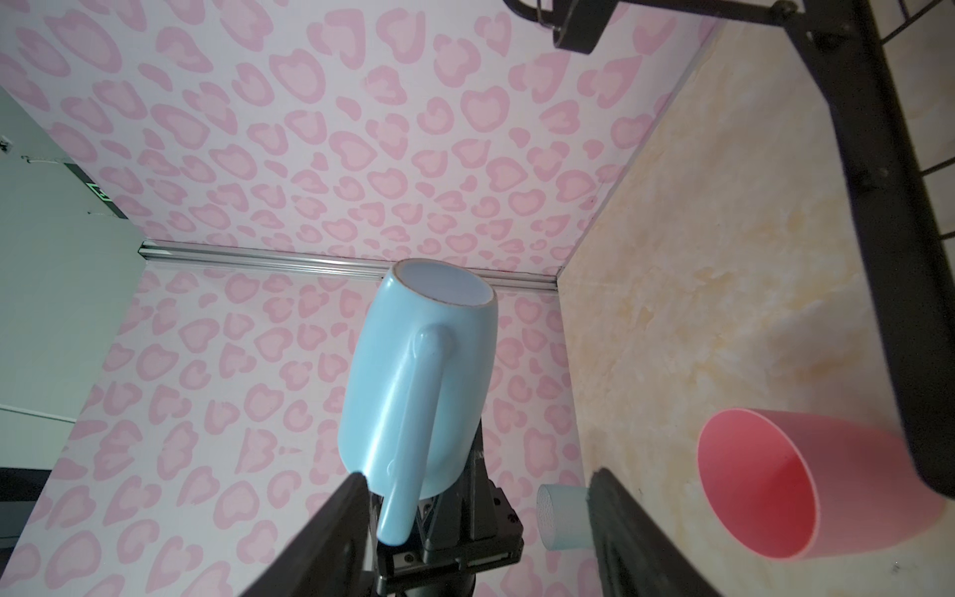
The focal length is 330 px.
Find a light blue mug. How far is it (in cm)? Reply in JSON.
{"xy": [419, 378], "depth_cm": 14.3}
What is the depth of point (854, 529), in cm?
17.6
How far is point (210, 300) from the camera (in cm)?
74.2
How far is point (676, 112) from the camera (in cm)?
43.6
